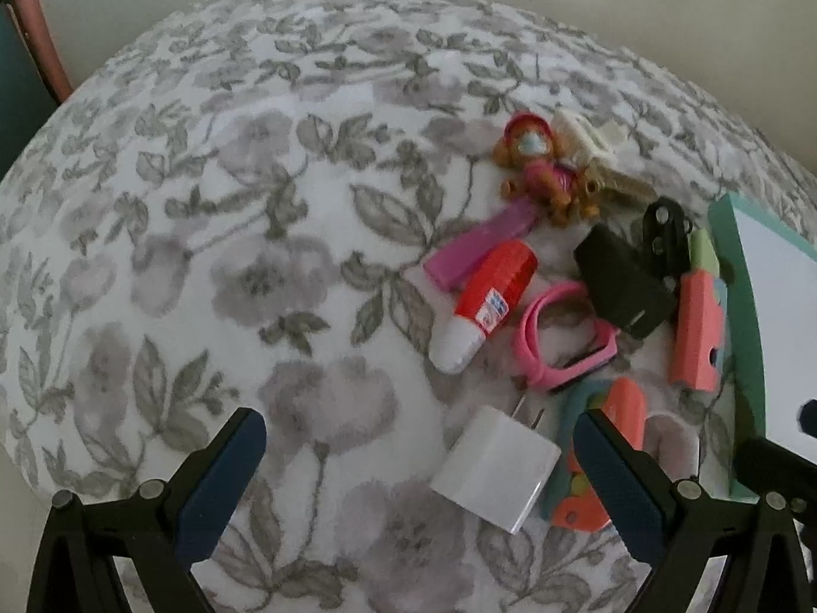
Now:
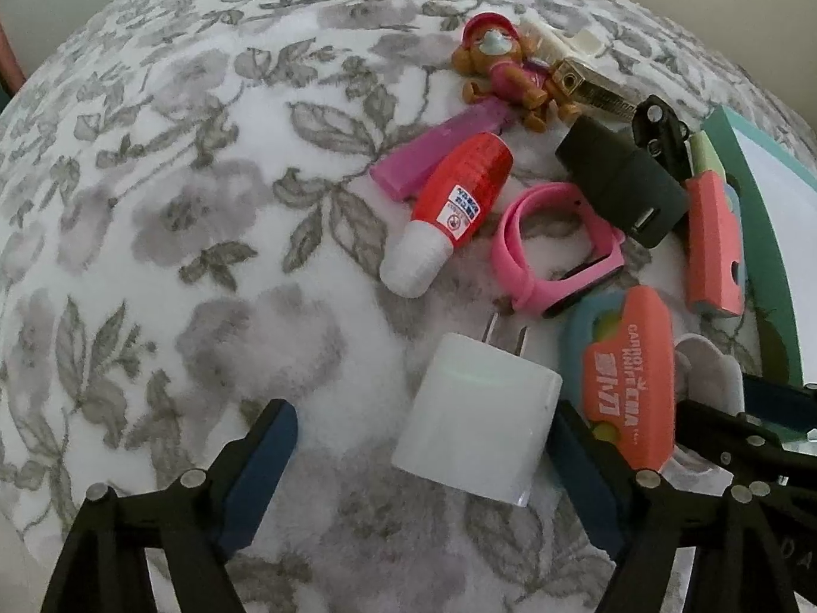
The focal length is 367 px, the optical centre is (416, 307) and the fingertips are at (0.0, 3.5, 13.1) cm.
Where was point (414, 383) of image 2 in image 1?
[451, 438]
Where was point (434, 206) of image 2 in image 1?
[474, 305]
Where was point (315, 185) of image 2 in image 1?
[377, 271]
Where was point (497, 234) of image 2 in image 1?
[520, 327]
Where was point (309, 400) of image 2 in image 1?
[369, 446]
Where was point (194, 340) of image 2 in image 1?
[275, 391]
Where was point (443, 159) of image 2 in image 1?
[483, 260]
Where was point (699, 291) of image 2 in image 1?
[679, 373]
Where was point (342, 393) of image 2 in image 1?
[394, 441]
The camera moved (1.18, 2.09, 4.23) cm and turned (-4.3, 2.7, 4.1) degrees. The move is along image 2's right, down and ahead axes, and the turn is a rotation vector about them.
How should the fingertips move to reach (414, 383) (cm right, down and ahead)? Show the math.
In image 1: (451, 438)
Lens distortion: small
Corrected for the turn = (451, 438) rotated by (4.3, -2.7, -4.1) degrees = (441, 405)
Parallax in x = 441 - 414 = 27 px
Pixels from centre = 441 - 416 = 25 px
Depth = (focal length * move right - pixels from centre * move ahead) / parallax = (367 * 1.18 - 25 * 4.23) / 27 = (433.06 - 105.75) / 27 = 327.31 / 27 = 12.1 cm
Right of the camera = (x - centre x) * depth / focal length = (414 - 416) * 12.1 / 367 = -0.1 cm
Down from the camera = (y - centre y) * depth / focal length = (383 - 307) * 12.1 / 367 = 2.5 cm
Offset = (right, down, depth) - fingertips = (-0.1, 2.5, 12.1) - (0.0, 3.5, 13.1) = (-0.1, -1.0, -1.0) cm
If I closed now, would that point be between the fingertips? maybe
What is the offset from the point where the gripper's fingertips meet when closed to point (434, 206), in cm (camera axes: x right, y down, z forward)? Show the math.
In image 1: (474, 305)
Lens distortion: small
Corrected for the turn = (474, 305) rotated by (4.3, -2.7, -4.1) degrees = (455, 274)
Parallax in y = 274 - 206 = 68 px
Pixels from centre = 274 - 307 = -33 px
Depth = (focal length * move down - pixels from centre * move ahead) / parallax = (367 * 2.09 - (-33) * 4.23) / 68 = (767.03 - (-139.59)) / 68 = 906.62 / 68 = 13.3 cm
Right of the camera = (x - centre x) * depth / focal length = (434 - 416) * 13.3 / 367 = 0.7 cm
Down from the camera = (y - centre y) * depth / focal length = (206 - 307) * 13.3 / 367 = -3.7 cm
Offset = (right, down, depth) - fingertips = (0.7, -3.7, 13.3) - (0.0, 3.5, 13.1) = (0.7, -7.2, 0.2) cm
If I closed now, would that point be between the fingertips? no
